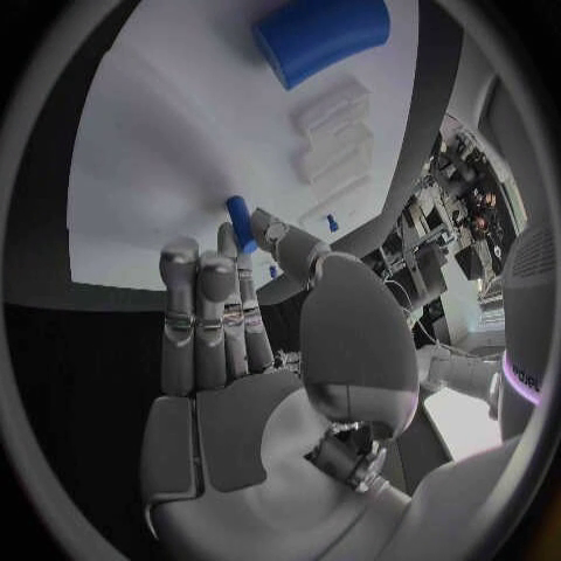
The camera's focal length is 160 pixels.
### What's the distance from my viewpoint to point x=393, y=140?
13.3 centimeters.

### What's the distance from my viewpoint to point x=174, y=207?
11.6 centimeters.

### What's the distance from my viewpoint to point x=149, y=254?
14.3 centimeters.

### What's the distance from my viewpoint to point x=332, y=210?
22.0 centimeters.

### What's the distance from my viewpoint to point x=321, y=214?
21.7 centimeters.

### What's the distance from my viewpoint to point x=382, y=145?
13.7 centimeters.

